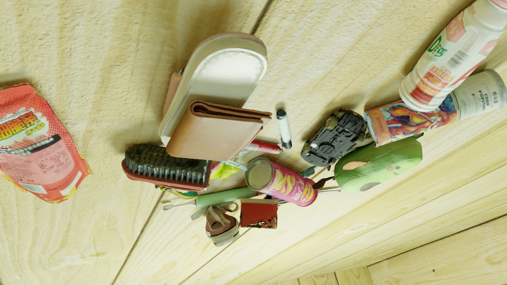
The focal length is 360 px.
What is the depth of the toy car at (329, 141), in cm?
67.2
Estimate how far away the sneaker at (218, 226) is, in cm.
89.9
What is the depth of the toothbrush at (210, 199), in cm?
84.6
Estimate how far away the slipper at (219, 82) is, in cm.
47.6
